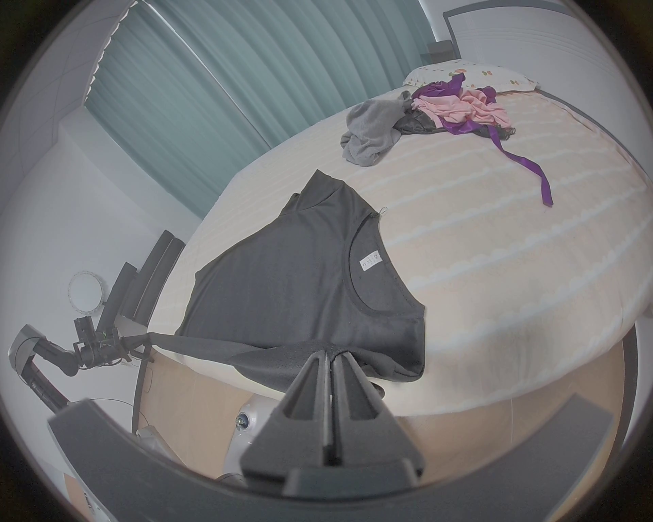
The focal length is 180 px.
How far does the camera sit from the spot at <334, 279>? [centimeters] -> 26.8
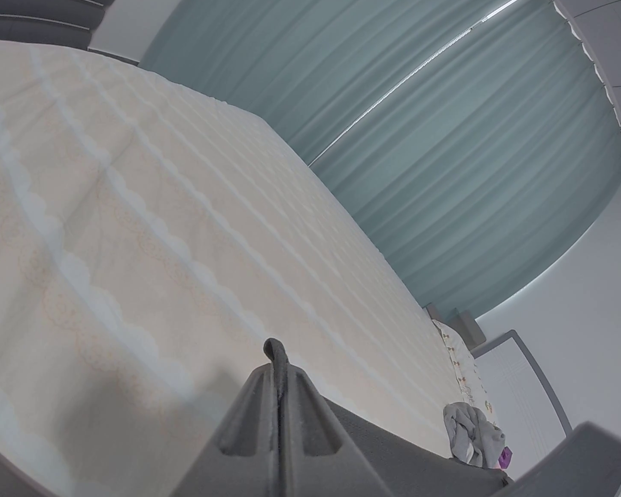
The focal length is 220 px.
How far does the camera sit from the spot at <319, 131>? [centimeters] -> 134.0
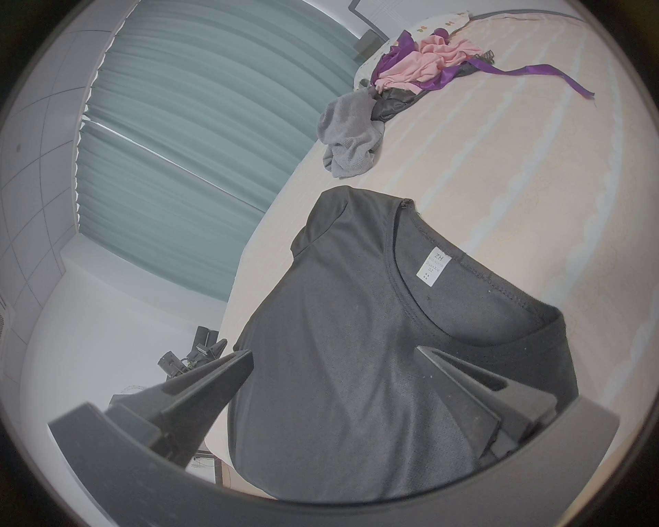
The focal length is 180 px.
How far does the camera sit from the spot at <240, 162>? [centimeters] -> 135.7
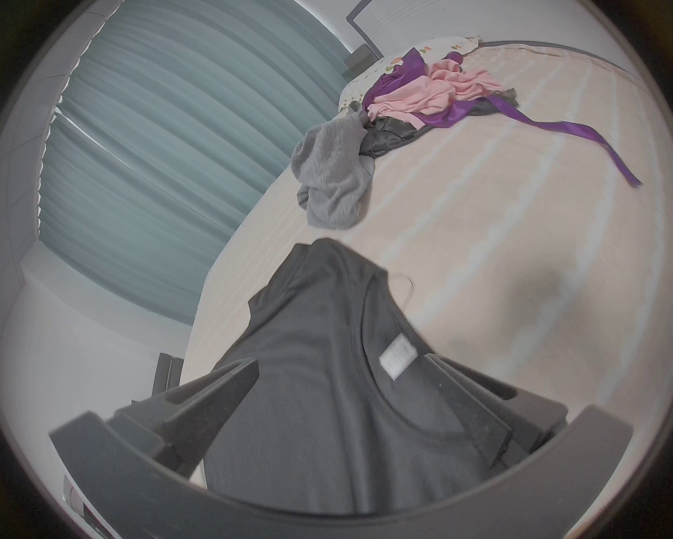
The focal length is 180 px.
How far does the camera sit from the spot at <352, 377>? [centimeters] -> 15.8
